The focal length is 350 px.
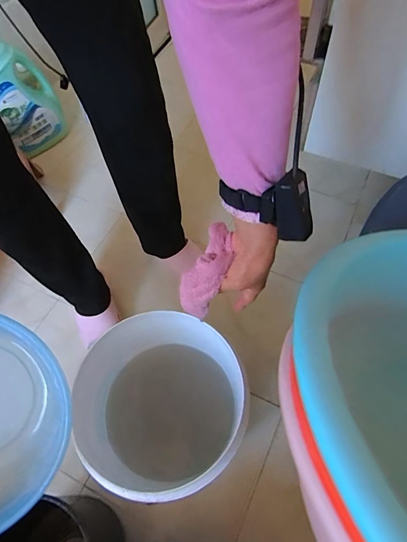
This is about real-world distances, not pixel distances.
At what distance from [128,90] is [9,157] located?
211 mm

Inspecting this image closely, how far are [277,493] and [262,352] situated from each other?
27.9 centimetres

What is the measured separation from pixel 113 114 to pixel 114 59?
84 millimetres

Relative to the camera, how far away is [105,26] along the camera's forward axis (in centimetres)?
48.2

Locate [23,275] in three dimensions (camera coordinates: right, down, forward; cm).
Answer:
(-46.1, 1.1, 90.8)

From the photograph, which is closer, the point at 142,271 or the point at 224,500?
the point at 224,500

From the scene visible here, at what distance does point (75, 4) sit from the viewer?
0.466 meters

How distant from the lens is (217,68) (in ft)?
0.893

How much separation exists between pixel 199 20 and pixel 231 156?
0.378ft

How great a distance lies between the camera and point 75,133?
40.83 inches

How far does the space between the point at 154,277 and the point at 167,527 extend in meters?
0.581

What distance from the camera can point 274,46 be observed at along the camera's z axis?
0.266m

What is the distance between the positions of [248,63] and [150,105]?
337 mm

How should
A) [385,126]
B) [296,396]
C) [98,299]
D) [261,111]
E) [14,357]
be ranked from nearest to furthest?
[296,396]
[261,111]
[14,357]
[385,126]
[98,299]

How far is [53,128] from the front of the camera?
1141 millimetres

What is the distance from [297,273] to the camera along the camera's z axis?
0.881 m

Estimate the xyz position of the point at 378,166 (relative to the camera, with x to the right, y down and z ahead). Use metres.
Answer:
(0.292, -0.174, 0.585)

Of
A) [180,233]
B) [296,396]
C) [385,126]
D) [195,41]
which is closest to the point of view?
[296,396]

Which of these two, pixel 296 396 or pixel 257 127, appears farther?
pixel 257 127

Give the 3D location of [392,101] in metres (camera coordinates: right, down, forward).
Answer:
(0.280, -0.251, 0.520)

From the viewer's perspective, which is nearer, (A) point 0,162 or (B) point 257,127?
(B) point 257,127

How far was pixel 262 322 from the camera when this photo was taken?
880mm

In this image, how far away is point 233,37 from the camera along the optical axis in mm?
255
